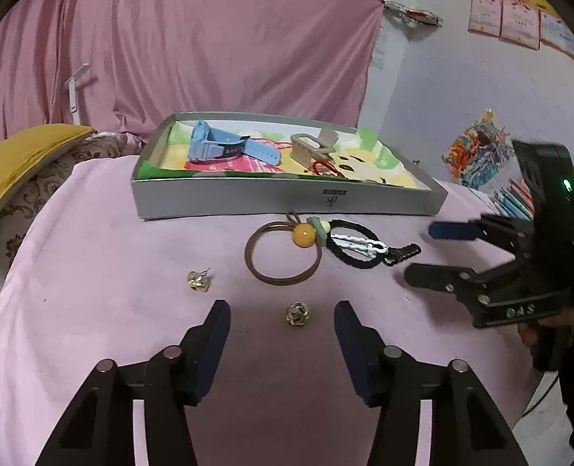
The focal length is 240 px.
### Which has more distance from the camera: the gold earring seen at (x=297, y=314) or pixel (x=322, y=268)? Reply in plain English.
Of pixel (x=322, y=268) and the gold earring seen at (x=297, y=314), the camera is farther from pixel (x=322, y=268).

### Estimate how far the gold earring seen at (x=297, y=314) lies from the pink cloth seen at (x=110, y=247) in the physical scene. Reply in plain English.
The 3D distance between the pink cloth seen at (x=110, y=247) and the gold earring seen at (x=297, y=314) comes to 14.2 cm.

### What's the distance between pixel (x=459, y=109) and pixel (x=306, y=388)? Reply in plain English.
A straight line from pixel (x=459, y=109) to pixel (x=306, y=388) would be 120.0 cm long.

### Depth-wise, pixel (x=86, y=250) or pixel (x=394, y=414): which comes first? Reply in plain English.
Comparing pixel (x=86, y=250) and pixel (x=394, y=414), the smaller distance from the camera belongs to pixel (x=394, y=414).

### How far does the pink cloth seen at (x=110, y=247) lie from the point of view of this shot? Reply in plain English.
Seen from the camera, the pink cloth seen at (x=110, y=247) lies at a depth of 14.3 cm.

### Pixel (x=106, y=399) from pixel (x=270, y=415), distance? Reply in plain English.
The real-world distance between pixel (x=106, y=399) and pixel (x=270, y=415) is approximately 7.7 cm.

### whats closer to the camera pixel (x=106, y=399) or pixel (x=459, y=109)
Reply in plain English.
Comparing how far pixel (x=106, y=399) and pixel (x=459, y=109) are from the camera, the nearer is pixel (x=106, y=399).

